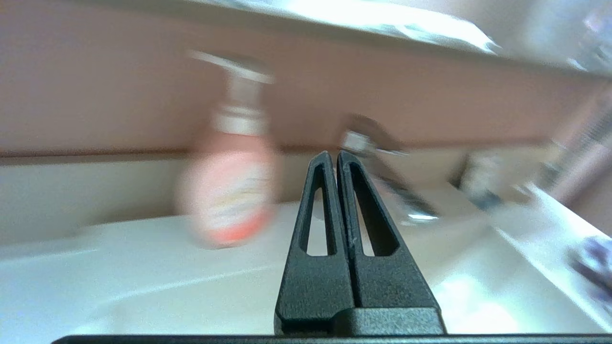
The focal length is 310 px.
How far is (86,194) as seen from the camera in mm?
368

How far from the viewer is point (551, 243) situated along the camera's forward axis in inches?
24.12

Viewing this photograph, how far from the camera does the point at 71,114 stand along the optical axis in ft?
1.022

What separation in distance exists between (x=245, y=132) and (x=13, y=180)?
258mm

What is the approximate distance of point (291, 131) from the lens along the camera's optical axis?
16.13 inches

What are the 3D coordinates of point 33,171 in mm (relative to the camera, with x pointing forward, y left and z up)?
(331, 294, 7)

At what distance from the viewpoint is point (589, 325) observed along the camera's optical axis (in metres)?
0.422

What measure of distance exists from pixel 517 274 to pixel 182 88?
0.559 metres

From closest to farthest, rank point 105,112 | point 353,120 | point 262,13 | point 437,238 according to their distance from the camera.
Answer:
point 262,13, point 105,112, point 353,120, point 437,238

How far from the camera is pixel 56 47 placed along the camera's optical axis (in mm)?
273

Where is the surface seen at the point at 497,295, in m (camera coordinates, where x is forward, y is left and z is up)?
(0.502, -0.311, -0.192)

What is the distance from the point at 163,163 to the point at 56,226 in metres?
0.156

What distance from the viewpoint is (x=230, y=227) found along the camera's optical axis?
1.211 ft

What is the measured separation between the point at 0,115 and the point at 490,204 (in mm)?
744

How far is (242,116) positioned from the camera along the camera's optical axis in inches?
11.96

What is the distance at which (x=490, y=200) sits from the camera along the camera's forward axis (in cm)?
61.5

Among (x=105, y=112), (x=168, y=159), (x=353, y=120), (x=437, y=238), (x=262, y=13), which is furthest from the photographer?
(x=437, y=238)

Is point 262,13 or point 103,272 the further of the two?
point 103,272

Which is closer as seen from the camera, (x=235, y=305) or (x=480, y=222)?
(x=235, y=305)

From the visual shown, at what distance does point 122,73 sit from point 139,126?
2.42 inches

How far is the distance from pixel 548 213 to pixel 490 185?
0.224 metres

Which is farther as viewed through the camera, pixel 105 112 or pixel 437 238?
pixel 437 238

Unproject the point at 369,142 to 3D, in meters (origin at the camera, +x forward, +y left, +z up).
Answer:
(0.376, -0.077, 0.044)
